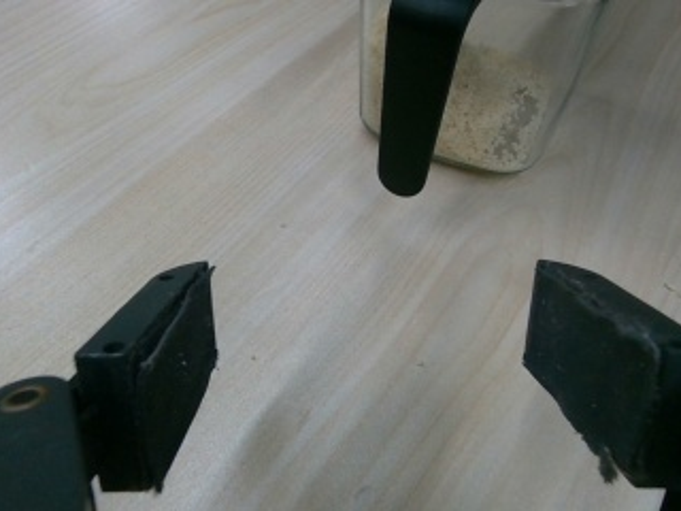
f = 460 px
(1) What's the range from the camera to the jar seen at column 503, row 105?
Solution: Somewhere near 14.8 cm.
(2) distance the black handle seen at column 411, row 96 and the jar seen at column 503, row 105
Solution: Around 4.4 cm.
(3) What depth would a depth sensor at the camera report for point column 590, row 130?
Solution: Its depth is about 18.7 cm.
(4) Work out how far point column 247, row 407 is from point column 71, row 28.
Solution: The distance is about 23.3 cm.
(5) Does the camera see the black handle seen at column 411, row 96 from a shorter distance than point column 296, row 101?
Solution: yes
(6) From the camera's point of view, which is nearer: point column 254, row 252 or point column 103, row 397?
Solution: Pretty sure it's point column 103, row 397.
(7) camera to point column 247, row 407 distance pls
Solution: The depth is 12.9 cm.
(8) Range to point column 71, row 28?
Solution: 24.4 cm or so.
